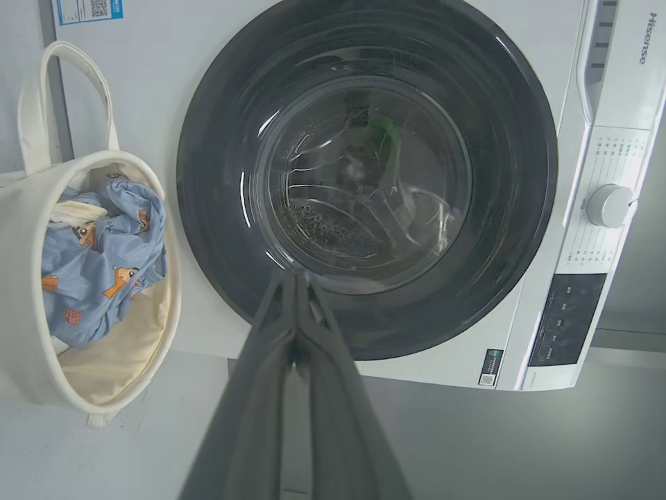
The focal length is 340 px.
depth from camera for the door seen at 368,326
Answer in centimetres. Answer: 51.8 cm.
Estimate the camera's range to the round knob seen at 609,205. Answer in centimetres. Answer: 47.2 cm.
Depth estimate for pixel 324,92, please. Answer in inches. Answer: 17.7 in.
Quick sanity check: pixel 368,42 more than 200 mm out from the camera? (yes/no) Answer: Yes.
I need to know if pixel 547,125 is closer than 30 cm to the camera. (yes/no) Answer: No.
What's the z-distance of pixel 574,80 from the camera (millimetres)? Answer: 418 mm.
